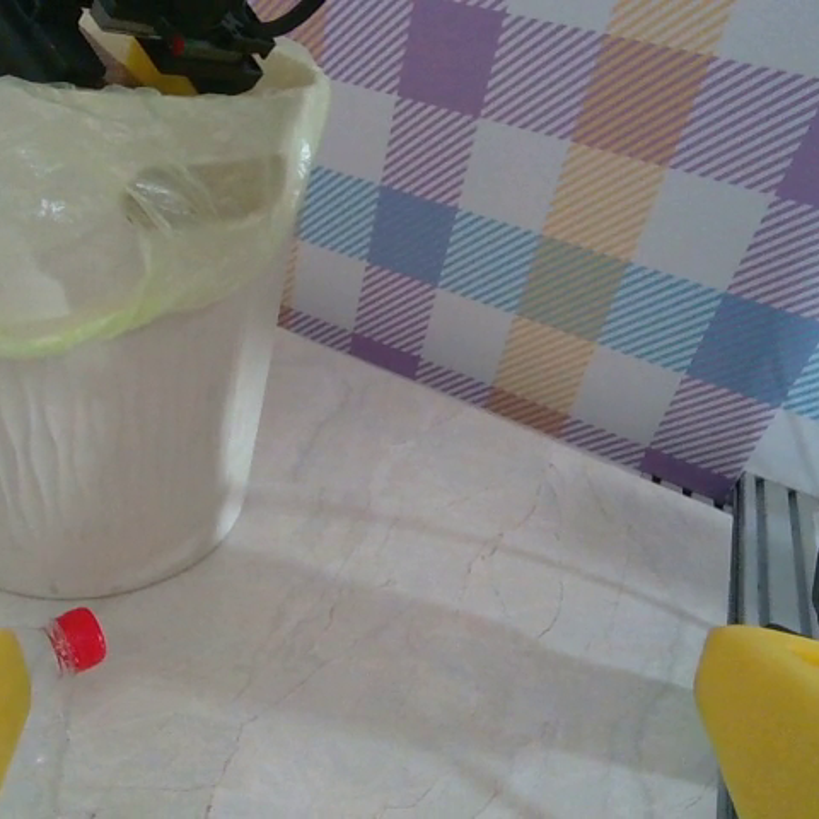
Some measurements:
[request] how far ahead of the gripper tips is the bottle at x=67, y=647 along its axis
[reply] That'd be 7.3 in.
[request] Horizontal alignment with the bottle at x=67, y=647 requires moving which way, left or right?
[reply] Pretty sure it's left.
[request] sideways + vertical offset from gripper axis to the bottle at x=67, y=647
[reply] Shift 5.8 in left and 7.3 in down.
